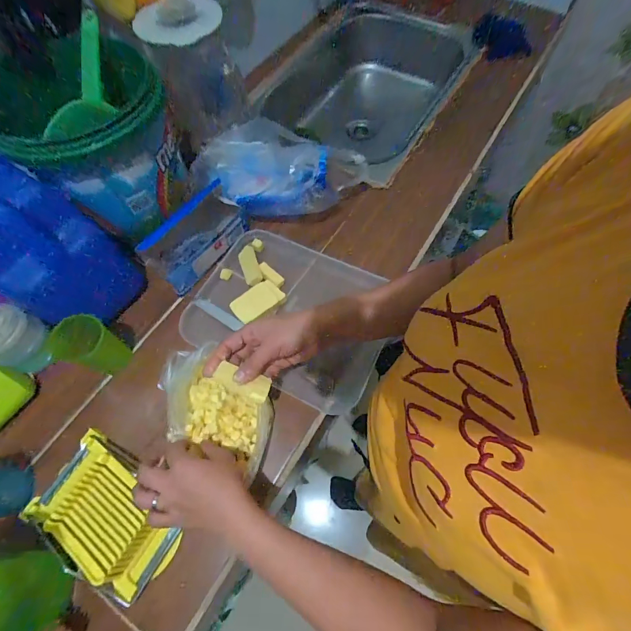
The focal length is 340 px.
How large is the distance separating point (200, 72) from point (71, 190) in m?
0.28

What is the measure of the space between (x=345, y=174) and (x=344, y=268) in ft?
0.70

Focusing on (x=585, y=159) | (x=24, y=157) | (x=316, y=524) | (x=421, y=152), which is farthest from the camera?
(x=316, y=524)

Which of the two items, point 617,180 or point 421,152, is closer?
point 617,180

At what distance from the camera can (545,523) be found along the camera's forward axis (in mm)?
195

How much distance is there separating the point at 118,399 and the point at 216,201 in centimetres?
34.7

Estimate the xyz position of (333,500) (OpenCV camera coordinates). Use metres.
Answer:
(0.064, 0.676, 1.236)

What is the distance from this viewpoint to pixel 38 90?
1.576 ft

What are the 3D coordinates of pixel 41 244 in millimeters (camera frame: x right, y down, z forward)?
(-372, -96, 459)

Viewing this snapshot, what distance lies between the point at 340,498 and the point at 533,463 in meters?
1.18

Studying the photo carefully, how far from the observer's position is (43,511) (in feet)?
1.42

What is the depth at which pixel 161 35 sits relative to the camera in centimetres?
53.9

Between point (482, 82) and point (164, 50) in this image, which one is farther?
point (482, 82)

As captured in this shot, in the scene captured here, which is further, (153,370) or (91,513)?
(153,370)

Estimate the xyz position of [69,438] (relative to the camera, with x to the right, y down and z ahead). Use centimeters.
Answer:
(-35.5, 17.8, 48.8)

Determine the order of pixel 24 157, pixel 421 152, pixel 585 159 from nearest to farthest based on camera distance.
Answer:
pixel 585 159 → pixel 24 157 → pixel 421 152

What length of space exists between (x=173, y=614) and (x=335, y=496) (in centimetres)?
91.2

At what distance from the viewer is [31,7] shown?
0.44m

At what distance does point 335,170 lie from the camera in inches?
26.00

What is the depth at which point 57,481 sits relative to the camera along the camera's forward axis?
0.45 m

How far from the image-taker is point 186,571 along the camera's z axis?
1.411ft

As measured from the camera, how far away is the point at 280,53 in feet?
2.06

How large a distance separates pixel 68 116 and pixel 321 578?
66.0cm
